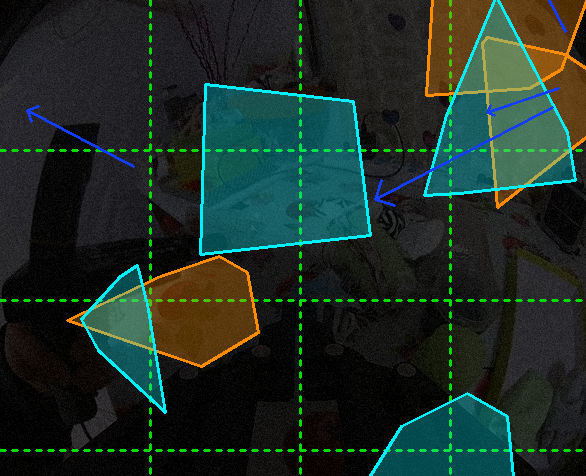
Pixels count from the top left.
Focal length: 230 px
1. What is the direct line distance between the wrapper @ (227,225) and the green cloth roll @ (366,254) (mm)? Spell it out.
One hundred twenty-nine millimetres.
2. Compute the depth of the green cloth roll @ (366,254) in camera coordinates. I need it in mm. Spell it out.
Two hundred six millimetres.
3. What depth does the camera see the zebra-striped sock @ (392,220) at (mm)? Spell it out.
Two hundred eighty-nine millimetres.
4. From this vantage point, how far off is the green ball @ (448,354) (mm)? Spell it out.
One hundred ten millimetres.
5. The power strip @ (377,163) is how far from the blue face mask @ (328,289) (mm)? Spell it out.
Four hundred thirty-seven millimetres.
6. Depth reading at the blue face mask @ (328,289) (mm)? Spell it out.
One hundred thirty-four millimetres.
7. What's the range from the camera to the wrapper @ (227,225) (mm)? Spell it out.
Two hundred two millimetres.
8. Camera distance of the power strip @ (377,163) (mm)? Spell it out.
Four hundred eighty-three millimetres.
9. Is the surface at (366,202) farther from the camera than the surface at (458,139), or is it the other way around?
The surface at (458,139).
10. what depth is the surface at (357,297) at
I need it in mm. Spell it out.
Two hundred thirty-six millimetres.
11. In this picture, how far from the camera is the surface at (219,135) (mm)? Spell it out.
Four hundred ninety-nine millimetres.
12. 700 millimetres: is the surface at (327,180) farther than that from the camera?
No.
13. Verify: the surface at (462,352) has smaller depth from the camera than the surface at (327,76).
Yes.
